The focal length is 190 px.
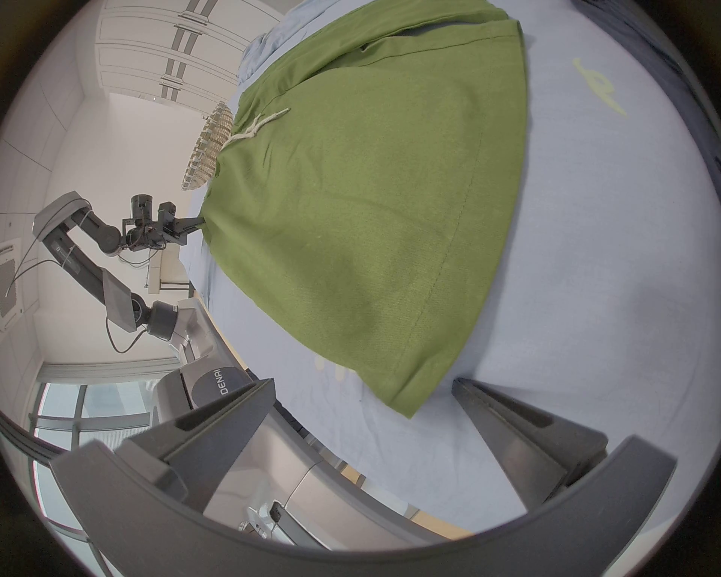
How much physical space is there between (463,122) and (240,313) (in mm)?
264

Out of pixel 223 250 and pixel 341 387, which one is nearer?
pixel 341 387

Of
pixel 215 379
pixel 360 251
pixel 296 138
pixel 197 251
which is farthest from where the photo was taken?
pixel 197 251

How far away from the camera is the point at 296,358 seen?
0.457 feet

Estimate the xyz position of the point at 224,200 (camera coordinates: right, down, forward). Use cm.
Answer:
(-18.6, -12.0, 21.8)

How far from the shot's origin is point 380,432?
0.09 metres

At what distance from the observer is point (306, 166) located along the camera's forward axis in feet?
0.43

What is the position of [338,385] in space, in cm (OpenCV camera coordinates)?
(-1.4, 6.0, 11.4)

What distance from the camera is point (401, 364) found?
87mm

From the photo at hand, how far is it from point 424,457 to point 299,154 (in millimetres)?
222

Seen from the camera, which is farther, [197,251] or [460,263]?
[197,251]

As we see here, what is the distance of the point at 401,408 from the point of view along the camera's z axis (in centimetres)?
8.7

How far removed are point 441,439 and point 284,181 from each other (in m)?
0.21

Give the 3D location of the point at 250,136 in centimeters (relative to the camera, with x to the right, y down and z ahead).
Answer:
(-15.2, -21.0, 20.4)

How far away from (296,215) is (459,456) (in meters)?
0.18

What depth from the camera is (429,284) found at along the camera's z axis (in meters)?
0.08

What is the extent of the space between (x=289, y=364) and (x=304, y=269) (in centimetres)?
8.1

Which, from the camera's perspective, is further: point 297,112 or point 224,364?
point 224,364

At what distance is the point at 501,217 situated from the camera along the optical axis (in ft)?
0.22

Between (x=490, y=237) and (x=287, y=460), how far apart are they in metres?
0.22

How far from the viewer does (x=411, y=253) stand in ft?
0.29

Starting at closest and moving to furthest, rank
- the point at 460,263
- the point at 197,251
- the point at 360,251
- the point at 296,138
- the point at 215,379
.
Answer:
1. the point at 460,263
2. the point at 360,251
3. the point at 296,138
4. the point at 215,379
5. the point at 197,251

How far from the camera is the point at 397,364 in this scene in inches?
3.46
